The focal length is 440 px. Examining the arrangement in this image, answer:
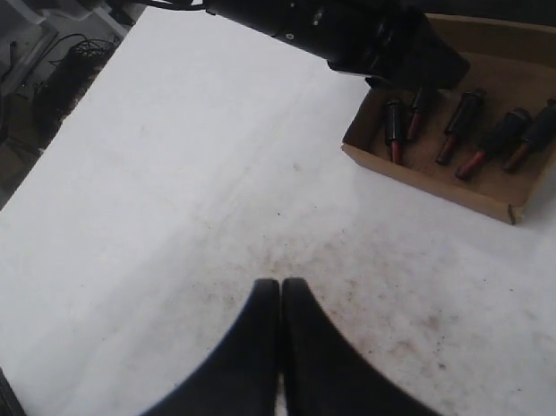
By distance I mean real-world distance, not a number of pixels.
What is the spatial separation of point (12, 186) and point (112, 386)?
1.861 meters

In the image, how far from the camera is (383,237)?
0.393 m

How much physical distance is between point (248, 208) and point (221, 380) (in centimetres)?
41.0

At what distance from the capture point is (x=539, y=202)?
342 millimetres

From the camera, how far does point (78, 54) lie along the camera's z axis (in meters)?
1.982

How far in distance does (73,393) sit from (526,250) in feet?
1.575

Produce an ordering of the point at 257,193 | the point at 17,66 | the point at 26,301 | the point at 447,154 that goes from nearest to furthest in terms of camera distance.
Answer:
the point at 447,154, the point at 257,193, the point at 26,301, the point at 17,66

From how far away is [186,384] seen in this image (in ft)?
0.236

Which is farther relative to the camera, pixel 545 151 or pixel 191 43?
pixel 191 43

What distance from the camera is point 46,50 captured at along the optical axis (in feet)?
8.474

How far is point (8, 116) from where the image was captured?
1.905m

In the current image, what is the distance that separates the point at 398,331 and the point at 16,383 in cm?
48.0

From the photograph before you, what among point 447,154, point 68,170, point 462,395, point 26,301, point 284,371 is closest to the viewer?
point 284,371

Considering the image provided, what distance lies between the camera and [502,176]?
14.14 inches

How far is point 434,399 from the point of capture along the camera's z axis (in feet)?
1.078

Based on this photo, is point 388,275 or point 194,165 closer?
point 388,275

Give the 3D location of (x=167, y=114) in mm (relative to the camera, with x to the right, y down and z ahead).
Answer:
(-155, -131, 616)

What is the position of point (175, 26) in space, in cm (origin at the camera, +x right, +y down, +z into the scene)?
(-16.3, -29.1, 69.5)

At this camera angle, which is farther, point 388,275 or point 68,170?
point 68,170

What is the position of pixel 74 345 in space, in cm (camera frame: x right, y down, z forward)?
(-24.0, 16.3, 53.3)

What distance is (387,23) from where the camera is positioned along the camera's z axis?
27.4 cm

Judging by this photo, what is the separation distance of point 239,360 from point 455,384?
29.8cm

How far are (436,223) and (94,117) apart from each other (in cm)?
56.7
